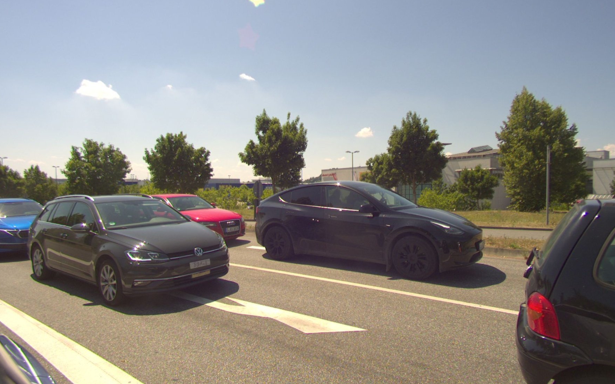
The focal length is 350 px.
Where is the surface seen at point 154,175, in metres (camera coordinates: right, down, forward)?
(-16.42, -1.72, 37.18)

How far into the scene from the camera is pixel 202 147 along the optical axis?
1558 inches

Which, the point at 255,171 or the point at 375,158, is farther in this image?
the point at 375,158

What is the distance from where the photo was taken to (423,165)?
29.2 meters

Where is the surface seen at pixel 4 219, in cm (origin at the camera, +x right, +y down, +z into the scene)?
(-771, 68, 876)

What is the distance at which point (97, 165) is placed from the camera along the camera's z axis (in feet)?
130

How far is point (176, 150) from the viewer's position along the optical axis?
37.3 metres

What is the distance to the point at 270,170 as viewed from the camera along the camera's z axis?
100 feet

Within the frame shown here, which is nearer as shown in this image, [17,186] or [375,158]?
[375,158]

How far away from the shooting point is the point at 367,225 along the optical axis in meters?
6.09

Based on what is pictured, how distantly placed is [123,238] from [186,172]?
113 ft

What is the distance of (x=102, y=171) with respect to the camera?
39490 millimetres

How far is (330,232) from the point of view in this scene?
6597 mm

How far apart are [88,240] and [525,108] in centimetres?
2646

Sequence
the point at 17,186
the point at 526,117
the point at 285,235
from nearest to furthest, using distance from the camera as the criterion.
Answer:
the point at 285,235 → the point at 526,117 → the point at 17,186

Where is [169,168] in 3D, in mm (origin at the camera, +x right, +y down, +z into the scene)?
(-14864, -2431, 37291)

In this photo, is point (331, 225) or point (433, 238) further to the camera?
point (331, 225)

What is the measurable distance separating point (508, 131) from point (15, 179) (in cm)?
5423

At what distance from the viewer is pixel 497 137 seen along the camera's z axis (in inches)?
1008

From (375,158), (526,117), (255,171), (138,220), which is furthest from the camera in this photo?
(375,158)

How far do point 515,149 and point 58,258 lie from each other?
26.6 meters

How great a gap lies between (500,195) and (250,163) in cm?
7023

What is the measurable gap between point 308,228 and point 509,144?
23869mm
